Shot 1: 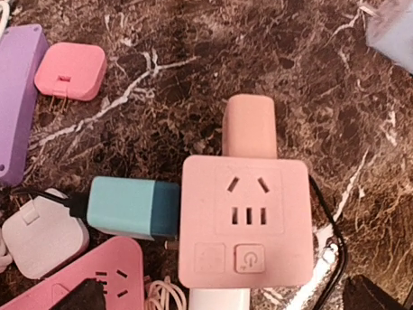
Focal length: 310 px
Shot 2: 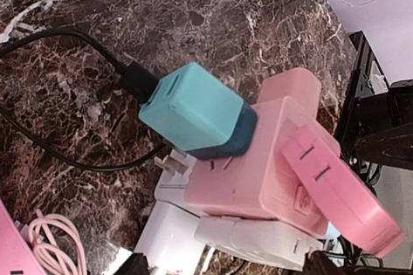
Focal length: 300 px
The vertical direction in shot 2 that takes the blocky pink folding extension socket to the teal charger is up.
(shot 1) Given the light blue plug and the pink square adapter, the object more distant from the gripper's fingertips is the pink square adapter.
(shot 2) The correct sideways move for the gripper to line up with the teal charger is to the left.
